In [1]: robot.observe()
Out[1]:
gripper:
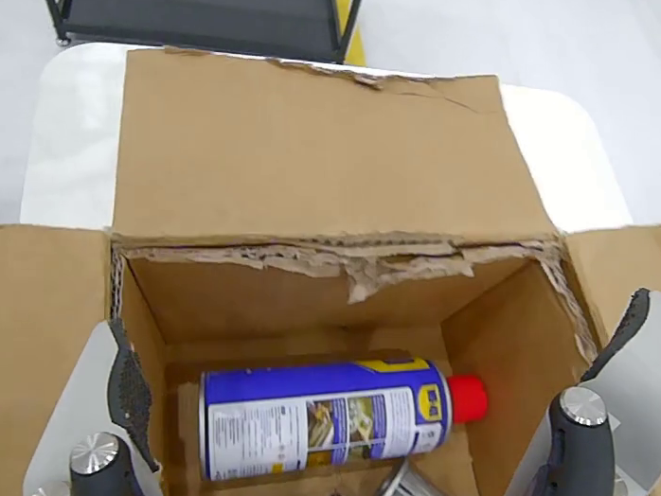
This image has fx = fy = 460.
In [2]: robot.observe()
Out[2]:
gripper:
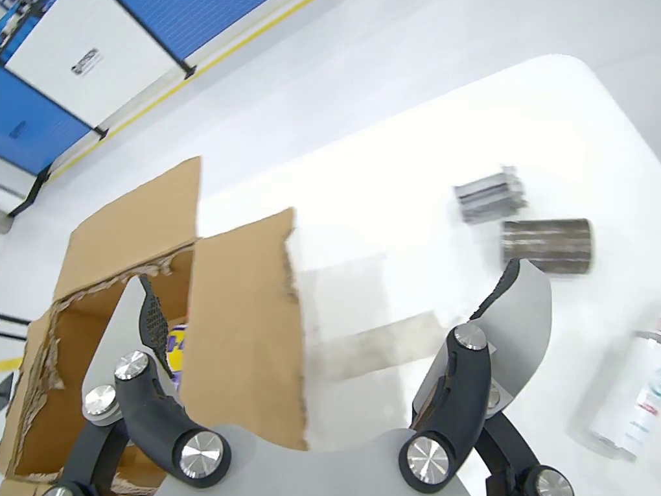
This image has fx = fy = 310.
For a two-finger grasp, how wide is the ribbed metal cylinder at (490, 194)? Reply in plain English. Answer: Approximately 6.7 cm.
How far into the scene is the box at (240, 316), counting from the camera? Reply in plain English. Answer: Roughly 26.9 cm.
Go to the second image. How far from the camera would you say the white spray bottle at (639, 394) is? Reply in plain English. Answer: That's 20.7 cm.
